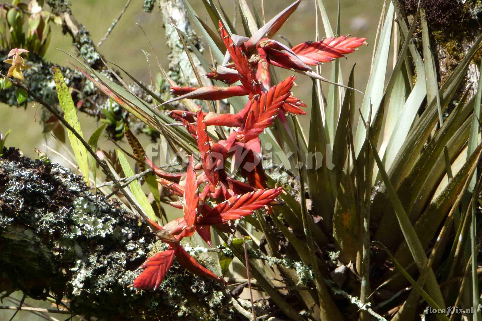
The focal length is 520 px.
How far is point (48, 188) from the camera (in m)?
0.731
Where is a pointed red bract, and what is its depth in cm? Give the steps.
Location: (191, 196)
Edge pixels: (189, 235), (191, 155)
Size in pixels = √((191 - 189)² + (235 - 155)²) = 80 px
Physical size ≈ 9.0 cm
Depth = focal length × physical size / size in pixels = 520 × 9.0 / 80 = 58.5 cm
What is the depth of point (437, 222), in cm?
72.1
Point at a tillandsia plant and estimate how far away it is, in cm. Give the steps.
Location: (235, 142)
Edge pixels: (154, 288), (297, 3)
Size in pixels = √((297 - 154)² + (288 - 3)²) = 319 px
Physical size ≈ 36.1 cm
Depth = focal length × physical size / size in pixels = 520 × 36.1 / 319 = 58.8 cm
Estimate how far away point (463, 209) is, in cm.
71.0
